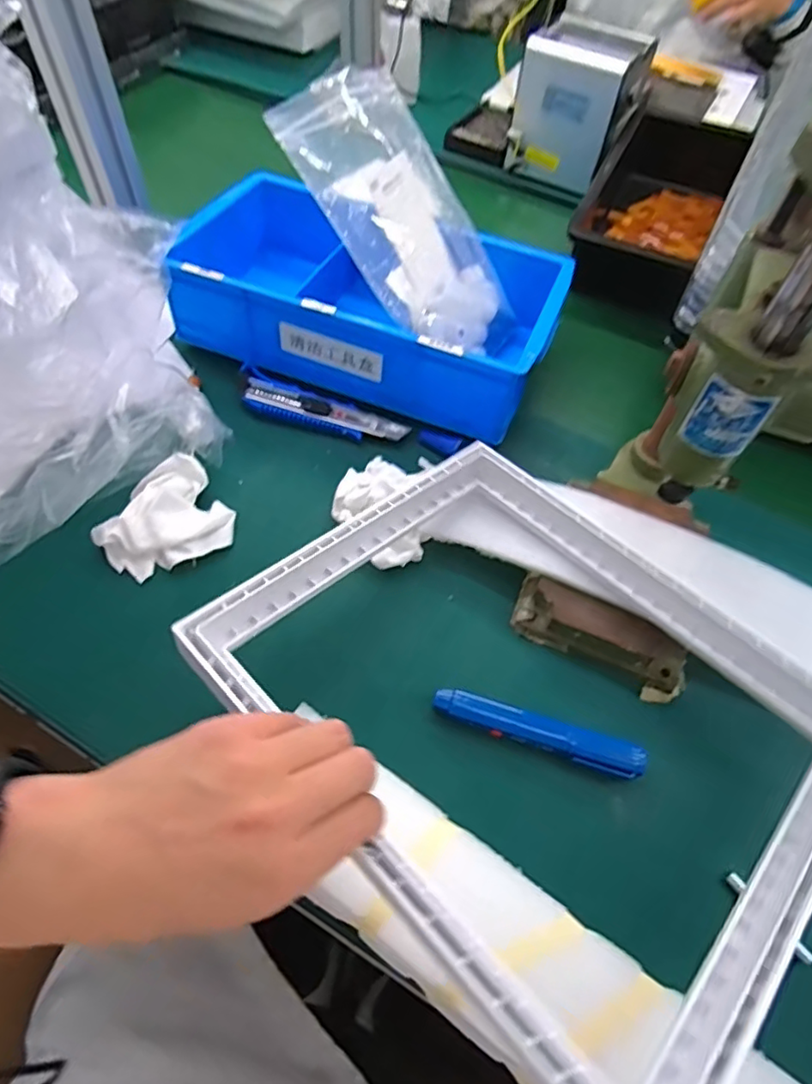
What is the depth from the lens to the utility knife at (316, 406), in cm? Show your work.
Edges: (244, 386), (402, 440)
Physical size across the line of sight ~ 15.4 cm
Size in the image = sqrt((402 - 244)**2 + (440 - 386)**2) = 167 px
Focal length ~ 610 px
Distance from the camera = focal length * physical size / size in the image = 610 * 15.4 / 167 = 56.3 cm
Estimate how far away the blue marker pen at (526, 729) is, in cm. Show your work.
Edges: (432, 701), (646, 767)
Physical size across the line of sight ~ 15.7 cm
Size in the image = sqrt((646 - 432)**2 + (767 - 701)**2) = 224 px
Distance from the camera = focal length * physical size / size in the image = 610 * 15.7 / 224 = 42.8 cm
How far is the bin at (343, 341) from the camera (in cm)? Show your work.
Edges: (170, 251), (546, 354)
Physical size across the line of sight ~ 38.3 cm
Size in the image = sqrt((546 - 170)**2 + (354 - 251)**2) = 390 px
Distance from the camera = focal length * physical size / size in the image = 610 * 38.3 / 390 = 59.9 cm
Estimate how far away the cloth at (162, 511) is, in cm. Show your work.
Edges: (94, 544), (205, 469)
Physical size across the line of sight ~ 10.8 cm
Size in the image = sqrt((205 - 94)**2 + (544 - 469)**2) = 134 px
Distance from the camera = focal length * physical size / size in the image = 610 * 10.8 / 134 = 49.2 cm
